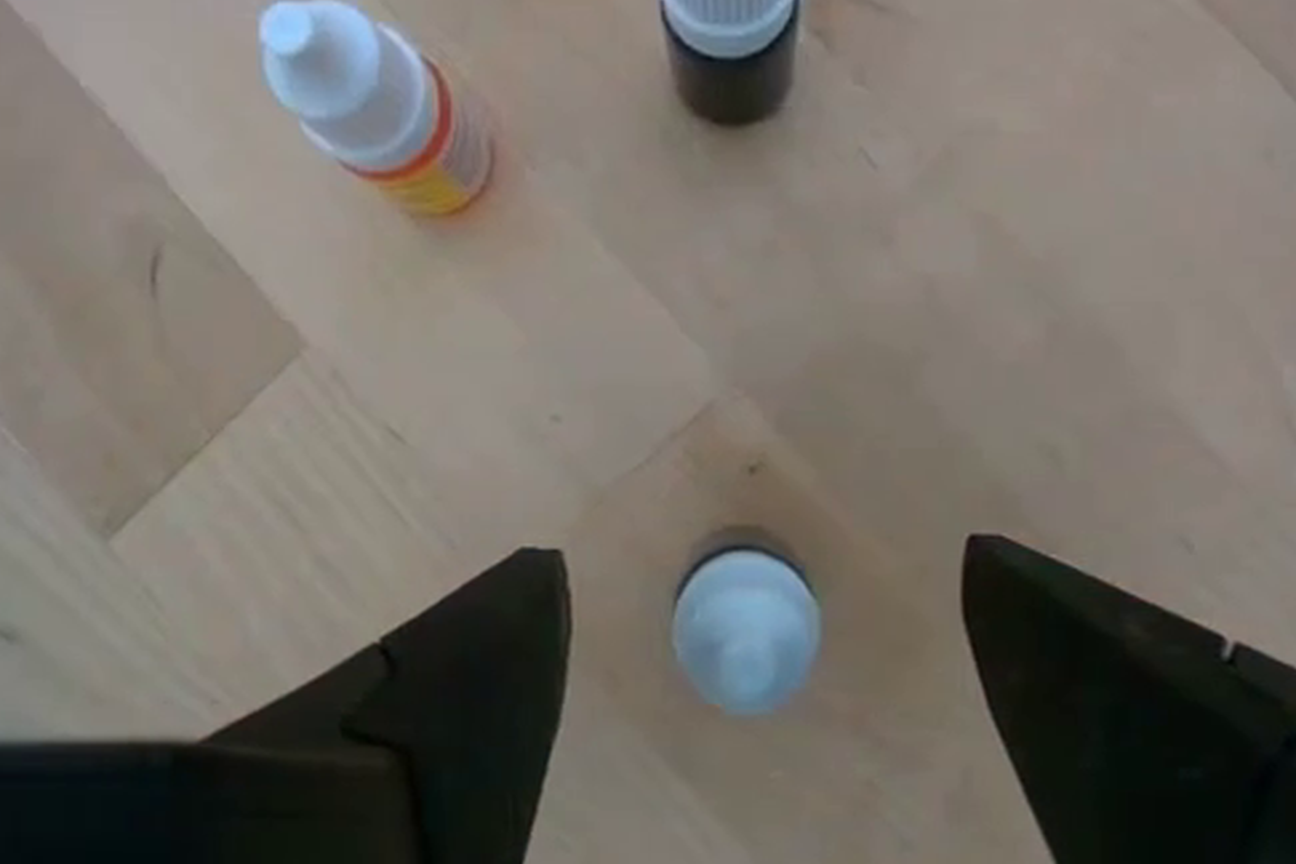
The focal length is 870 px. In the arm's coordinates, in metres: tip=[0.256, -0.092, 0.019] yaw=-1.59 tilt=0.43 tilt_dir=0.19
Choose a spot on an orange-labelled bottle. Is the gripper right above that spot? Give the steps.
Orange-labelled bottle: at (377, 110)
Spot straight below the gripper: (771, 553)
Gap right in the picture ≈ -0.046 m
Gap up in the picture ≈ 0.054 m
Picture right, in the arm's axes = (cos(yaw), sin(yaw)) = (cos(-1.59), sin(-1.59)) = (-0.019, -1.000)
Picture up, in the arm's axes = (-sin(yaw), cos(yaw)) = (1.000, -0.019)
Move = gap right * picture right + gap up * picture up = -0.046 * (-0.019, -1.000) + 0.054 * (1.000, -0.019) = (0.055, 0.045) m
New position = tip + move = (0.256, -0.092) + (0.055, 0.045) = (0.311, -0.047) m
Distance to move = sqrt(0.055^2 + 0.045^2) = 0.071 m
Lined up (within 0.02 m)? 0.071 >= 0.02, so no
